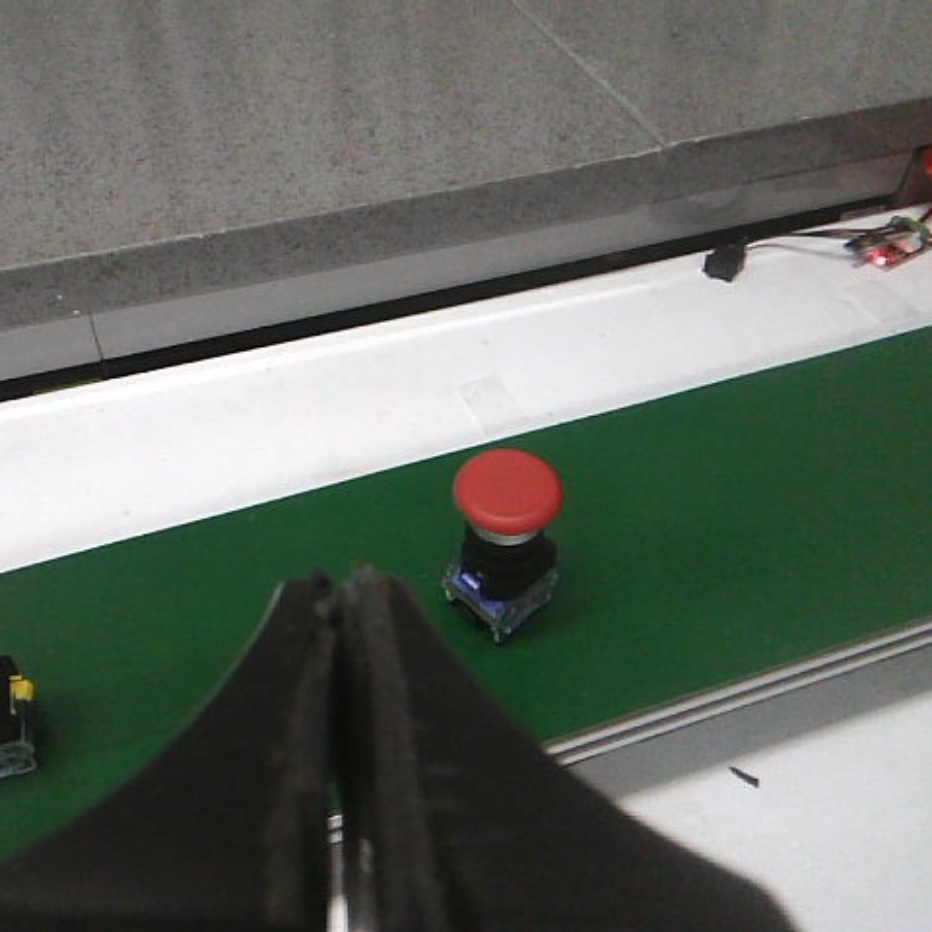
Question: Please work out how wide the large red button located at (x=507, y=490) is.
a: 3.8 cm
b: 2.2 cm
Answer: a: 3.8 cm

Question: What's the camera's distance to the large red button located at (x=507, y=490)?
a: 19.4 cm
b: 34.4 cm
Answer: b: 34.4 cm

